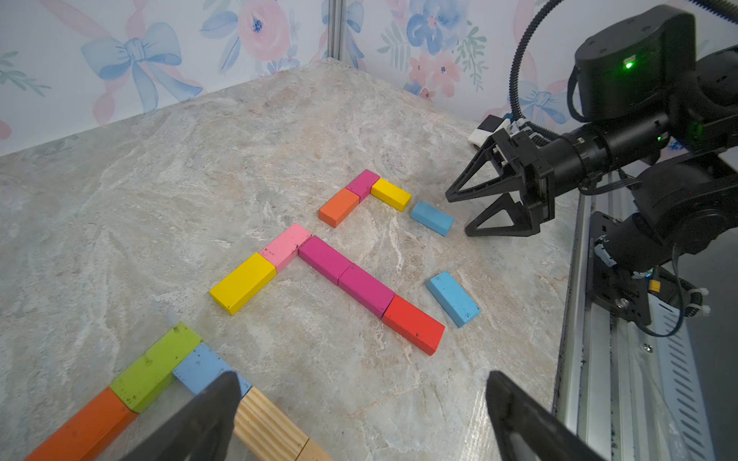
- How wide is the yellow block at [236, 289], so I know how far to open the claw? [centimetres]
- 3.3 centimetres
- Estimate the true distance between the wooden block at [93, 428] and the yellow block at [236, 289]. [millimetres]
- roughly 128 millimetres
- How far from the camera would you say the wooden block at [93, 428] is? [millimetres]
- It's 185 millimetres away.
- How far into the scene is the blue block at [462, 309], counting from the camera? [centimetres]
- 28.6 centimetres, roughly.
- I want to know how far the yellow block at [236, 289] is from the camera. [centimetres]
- 26.3 centimetres, roughly.
